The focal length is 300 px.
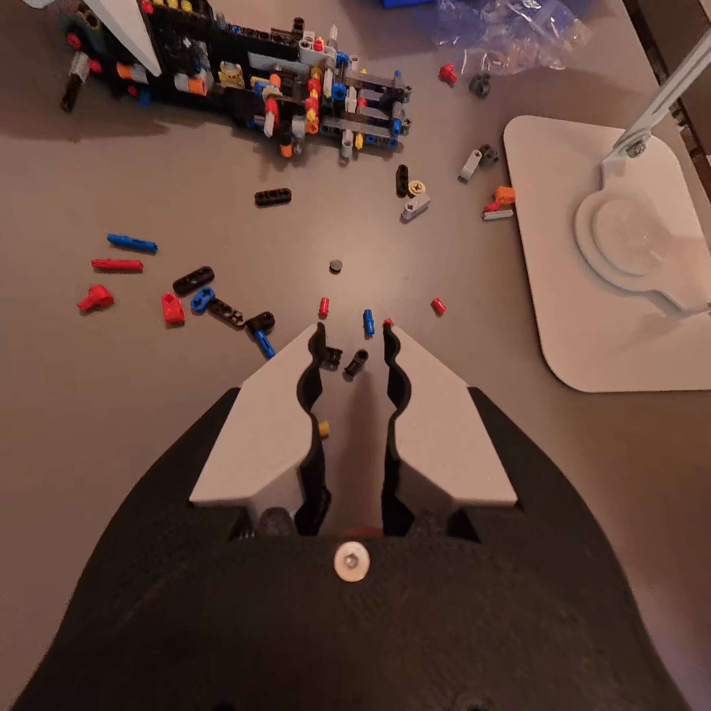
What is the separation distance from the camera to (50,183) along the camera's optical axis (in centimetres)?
17.2

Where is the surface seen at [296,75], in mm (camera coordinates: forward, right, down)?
(195, -39, -183)

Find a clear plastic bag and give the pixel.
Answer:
(511, 38)

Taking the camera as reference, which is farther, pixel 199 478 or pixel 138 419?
pixel 138 419

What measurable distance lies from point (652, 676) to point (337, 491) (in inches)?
5.20

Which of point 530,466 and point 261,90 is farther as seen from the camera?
point 261,90

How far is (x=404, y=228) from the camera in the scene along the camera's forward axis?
0.677ft

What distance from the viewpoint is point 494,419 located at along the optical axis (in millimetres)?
83

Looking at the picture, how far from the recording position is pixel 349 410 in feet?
0.562

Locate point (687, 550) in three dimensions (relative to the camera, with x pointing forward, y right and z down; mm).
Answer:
(184, 205, 120)

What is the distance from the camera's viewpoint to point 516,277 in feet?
0.695

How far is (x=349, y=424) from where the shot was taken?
6.66 inches

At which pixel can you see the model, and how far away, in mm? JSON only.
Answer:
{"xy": [269, 84], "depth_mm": 183}

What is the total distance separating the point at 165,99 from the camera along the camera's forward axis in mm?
196

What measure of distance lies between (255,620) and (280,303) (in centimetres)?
15.6

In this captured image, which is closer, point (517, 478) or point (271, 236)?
point (517, 478)

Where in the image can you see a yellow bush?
[323,427]

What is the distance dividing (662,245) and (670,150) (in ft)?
0.378

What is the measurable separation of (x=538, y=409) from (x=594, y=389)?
4.3cm

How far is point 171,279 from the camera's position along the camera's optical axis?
0.563 ft
